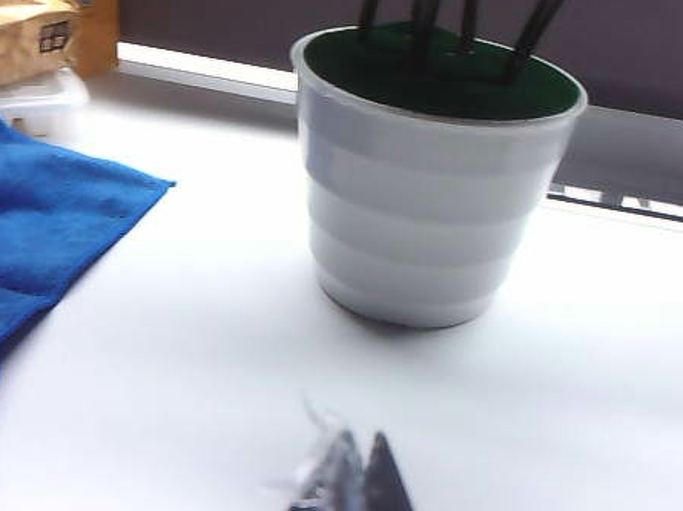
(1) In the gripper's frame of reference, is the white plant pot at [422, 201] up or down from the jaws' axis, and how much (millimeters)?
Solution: It's 90 mm down in the gripper's frame.
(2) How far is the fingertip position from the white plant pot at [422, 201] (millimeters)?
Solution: Close to 240 mm.
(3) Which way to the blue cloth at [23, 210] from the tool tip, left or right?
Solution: The answer is left.
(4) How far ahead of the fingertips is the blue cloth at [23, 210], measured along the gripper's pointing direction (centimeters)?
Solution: 29.2 cm or so.
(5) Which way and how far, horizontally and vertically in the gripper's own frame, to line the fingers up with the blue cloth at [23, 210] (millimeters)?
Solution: You'd move 236 mm left and 140 mm down.
